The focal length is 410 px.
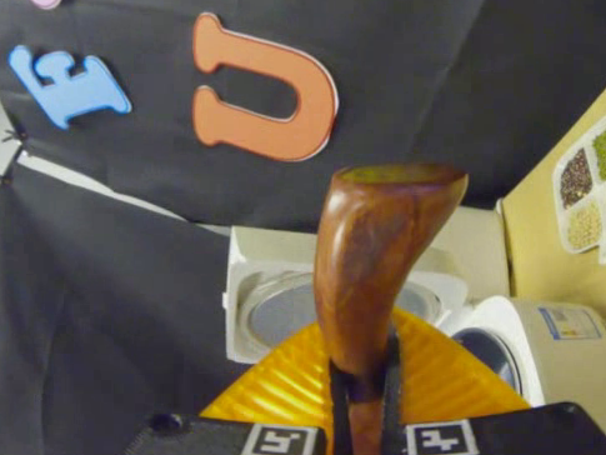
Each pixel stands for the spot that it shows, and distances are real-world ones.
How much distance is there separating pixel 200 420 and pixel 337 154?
645 millimetres

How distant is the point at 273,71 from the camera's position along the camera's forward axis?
595 mm

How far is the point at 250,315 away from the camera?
14.81 inches

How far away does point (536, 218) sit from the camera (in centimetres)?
55.0

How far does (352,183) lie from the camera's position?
85mm

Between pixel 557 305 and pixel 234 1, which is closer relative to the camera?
pixel 557 305

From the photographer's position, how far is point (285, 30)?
52.9cm

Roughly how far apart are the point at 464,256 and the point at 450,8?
0.409 metres

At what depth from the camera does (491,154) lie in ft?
1.994

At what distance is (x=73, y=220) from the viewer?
0.958 meters

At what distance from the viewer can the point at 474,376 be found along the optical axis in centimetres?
9.8

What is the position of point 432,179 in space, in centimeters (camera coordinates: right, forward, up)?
(2.8, 8.4, 1.1)

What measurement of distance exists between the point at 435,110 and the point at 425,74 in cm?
7.3

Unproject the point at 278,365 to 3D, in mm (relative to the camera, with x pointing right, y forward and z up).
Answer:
(-9, 114, -48)

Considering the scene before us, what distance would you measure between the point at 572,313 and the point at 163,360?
1.104m

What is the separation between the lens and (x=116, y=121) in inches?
29.31

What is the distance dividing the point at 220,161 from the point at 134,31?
32.7 cm

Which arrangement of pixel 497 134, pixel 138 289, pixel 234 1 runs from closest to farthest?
1. pixel 234 1
2. pixel 497 134
3. pixel 138 289

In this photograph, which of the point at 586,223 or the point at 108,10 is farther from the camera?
the point at 108,10

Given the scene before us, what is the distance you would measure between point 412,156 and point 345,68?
0.692 ft

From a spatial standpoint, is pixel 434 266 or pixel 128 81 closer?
pixel 434 266

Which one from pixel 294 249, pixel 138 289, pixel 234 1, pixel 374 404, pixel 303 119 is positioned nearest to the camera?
pixel 374 404

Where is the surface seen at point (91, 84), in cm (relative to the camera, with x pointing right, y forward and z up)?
(-45.5, 69.8, 30.6)
